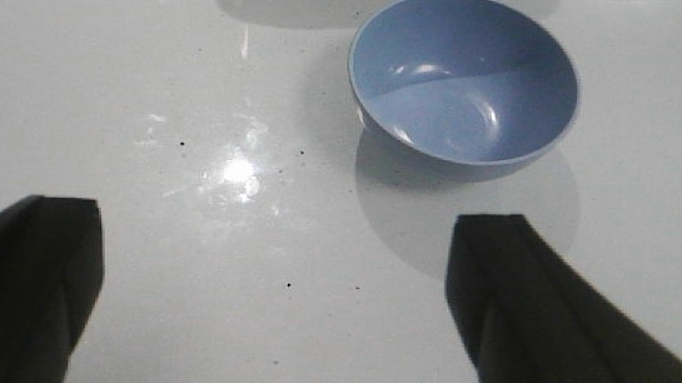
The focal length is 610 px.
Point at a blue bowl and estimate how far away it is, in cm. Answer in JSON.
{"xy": [464, 85], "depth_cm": 42.2}
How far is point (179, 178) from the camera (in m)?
0.39
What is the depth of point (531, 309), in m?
0.08
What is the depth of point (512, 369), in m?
0.08
